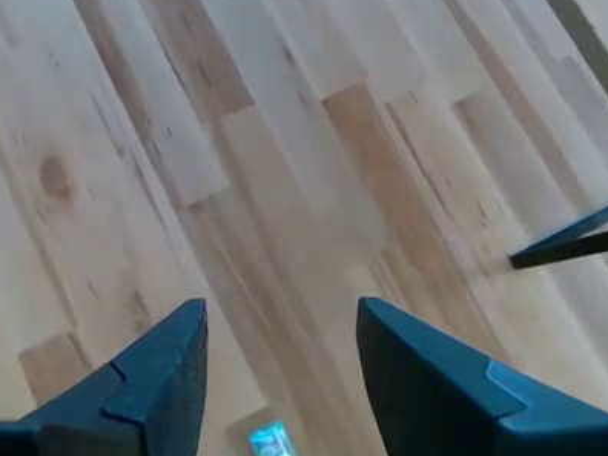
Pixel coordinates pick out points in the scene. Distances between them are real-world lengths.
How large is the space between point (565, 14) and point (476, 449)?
0.822 feet

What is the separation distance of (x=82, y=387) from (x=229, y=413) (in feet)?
0.899

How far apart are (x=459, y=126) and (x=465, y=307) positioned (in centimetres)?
13.6

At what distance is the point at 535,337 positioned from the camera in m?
0.370

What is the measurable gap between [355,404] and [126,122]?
251 mm

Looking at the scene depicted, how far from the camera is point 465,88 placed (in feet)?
1.322

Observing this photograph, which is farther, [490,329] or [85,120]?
[490,329]

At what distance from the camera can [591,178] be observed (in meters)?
0.407

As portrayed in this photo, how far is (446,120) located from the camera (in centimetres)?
39.4

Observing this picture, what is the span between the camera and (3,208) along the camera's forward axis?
0.316m

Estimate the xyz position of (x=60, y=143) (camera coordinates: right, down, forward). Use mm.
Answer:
(-171, -60, 333)

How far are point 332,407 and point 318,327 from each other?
5.3 cm

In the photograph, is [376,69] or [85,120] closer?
[85,120]

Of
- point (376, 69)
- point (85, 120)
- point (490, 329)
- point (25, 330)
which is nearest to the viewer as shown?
point (25, 330)

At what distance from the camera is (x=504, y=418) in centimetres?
6.2

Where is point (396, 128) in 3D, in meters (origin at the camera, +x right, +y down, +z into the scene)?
(0.068, -0.074, 0.384)

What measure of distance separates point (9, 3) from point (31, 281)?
21.0cm

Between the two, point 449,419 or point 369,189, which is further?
point 369,189

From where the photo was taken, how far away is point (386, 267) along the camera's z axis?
360mm

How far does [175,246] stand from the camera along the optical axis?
33.4 centimetres

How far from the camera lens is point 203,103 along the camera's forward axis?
35.9cm

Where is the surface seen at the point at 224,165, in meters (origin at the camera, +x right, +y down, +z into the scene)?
(-0.057, -0.045, 0.353)

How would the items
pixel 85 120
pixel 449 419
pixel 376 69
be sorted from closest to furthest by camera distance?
pixel 449 419 → pixel 85 120 → pixel 376 69
